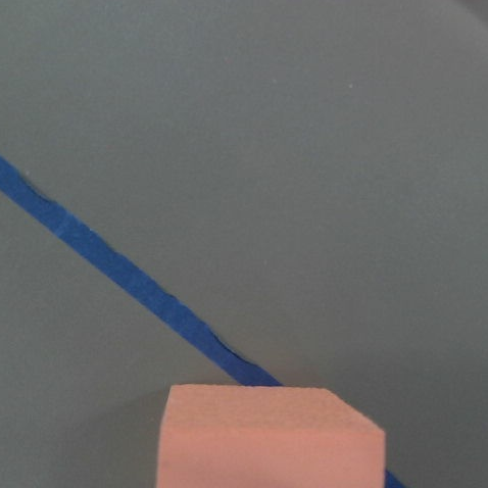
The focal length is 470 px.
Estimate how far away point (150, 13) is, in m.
0.191
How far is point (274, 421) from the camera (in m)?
0.135
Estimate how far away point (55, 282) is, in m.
0.178
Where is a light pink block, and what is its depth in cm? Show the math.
Position in the image: (227, 436)
Edge pixels: (160, 436), (384, 436)
Span in pixels = 384 - 160 = 224 px
Actual span ~ 6.0 cm
Distance = focal length * actual span / span in pixels = 470 * 6.0 / 224 = 12.6 cm
